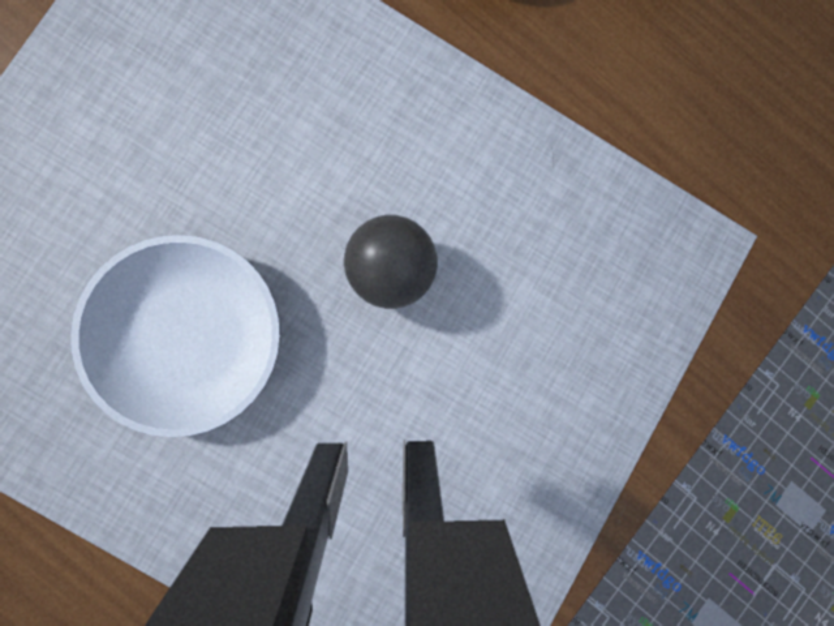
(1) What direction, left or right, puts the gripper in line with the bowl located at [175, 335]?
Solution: Left
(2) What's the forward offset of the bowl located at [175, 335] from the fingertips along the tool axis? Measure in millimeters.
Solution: 71 millimeters
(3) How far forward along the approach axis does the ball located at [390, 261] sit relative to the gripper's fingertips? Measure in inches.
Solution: 1.9 inches
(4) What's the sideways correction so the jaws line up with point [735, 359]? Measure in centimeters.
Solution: 17.2 centimeters to the right
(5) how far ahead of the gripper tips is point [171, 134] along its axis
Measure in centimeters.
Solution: 9.7 centimeters
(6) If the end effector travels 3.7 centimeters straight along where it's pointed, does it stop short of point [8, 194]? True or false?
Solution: True
